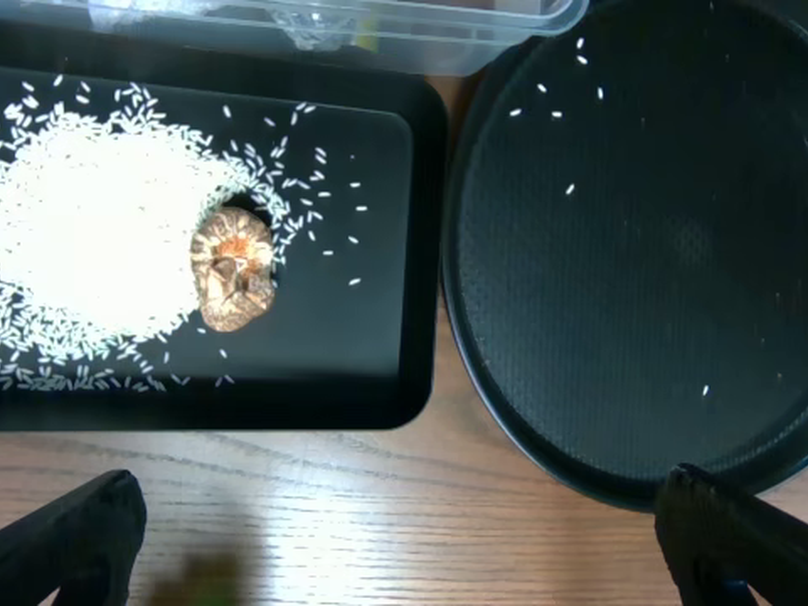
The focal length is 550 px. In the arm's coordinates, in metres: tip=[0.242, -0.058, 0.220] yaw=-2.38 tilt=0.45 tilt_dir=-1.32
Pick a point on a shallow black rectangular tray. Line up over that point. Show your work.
Shallow black rectangular tray: at (332, 364)
Where the gripper would land: (309, 333)
Offset right in the picture ≈ 0.013 m
Offset up in the picture ≈ -0.018 m
Picture right, in the arm's axes = (cos(yaw), sin(yaw)) = (cos(-2.38), sin(-2.38)) = (-0.724, -0.690)
Picture up, in the arm's axes = (-sin(yaw), cos(yaw)) = (0.690, -0.724)
Move = offset right × picture right + offset up × picture up = 0.013 × (-0.724, -0.690) + (-0.018) × (0.690, -0.724) = (-0.022, 0.004) m
Target = tip + move = (0.242, -0.058) + (-0.022, 0.004) = (0.220, -0.054) m
Length of the move = √((-0.022)² + 0.004²) = 0.022 m
Lined up already (within 0.02 m)? 0.022 ≥ 0.02, so no
